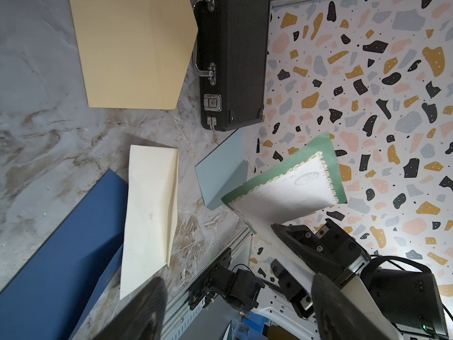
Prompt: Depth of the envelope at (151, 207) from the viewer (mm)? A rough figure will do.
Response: about 312 mm

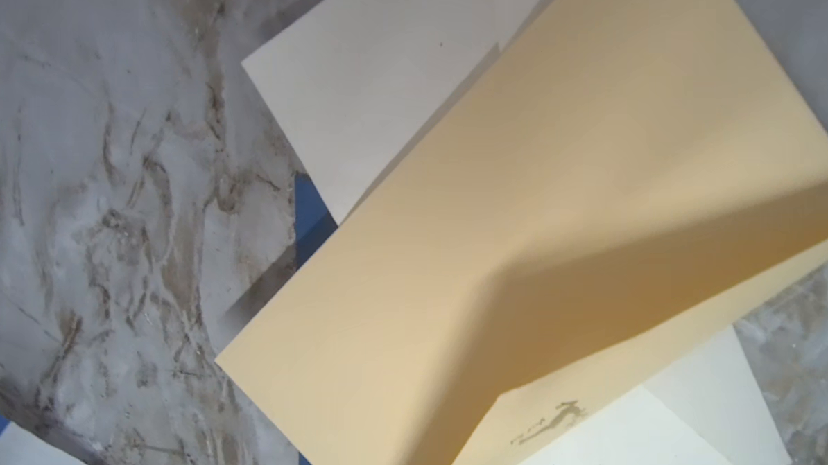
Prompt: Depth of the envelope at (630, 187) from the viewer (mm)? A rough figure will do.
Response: about 147 mm

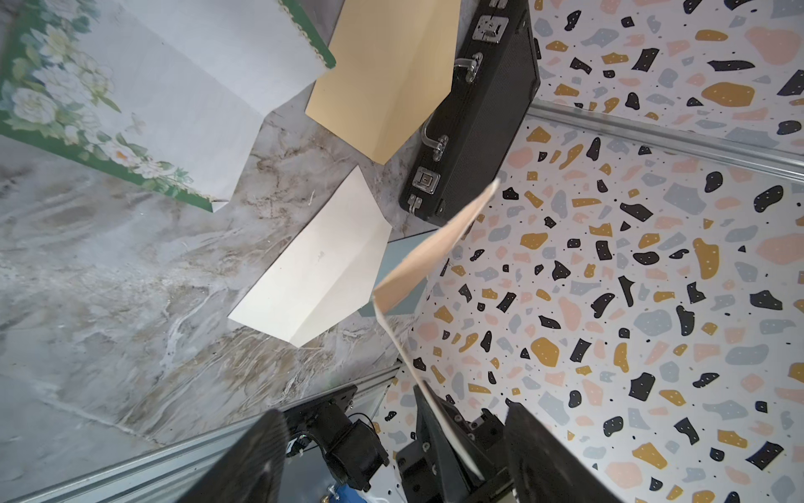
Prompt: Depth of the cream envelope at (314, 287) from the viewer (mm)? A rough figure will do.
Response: about 381 mm

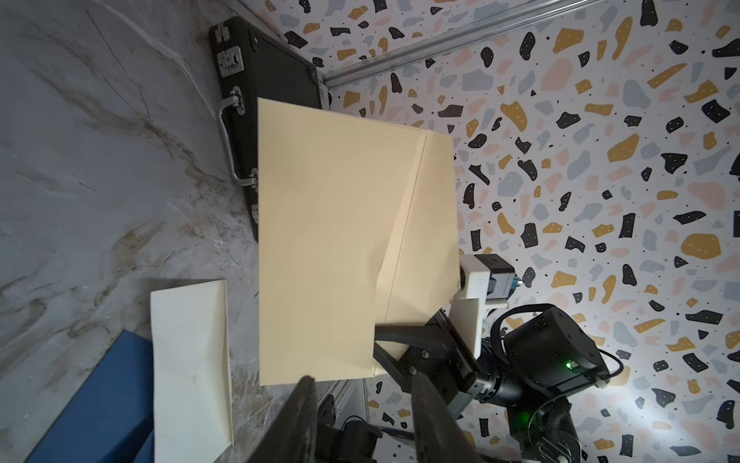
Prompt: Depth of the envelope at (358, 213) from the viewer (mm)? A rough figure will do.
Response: about 182 mm

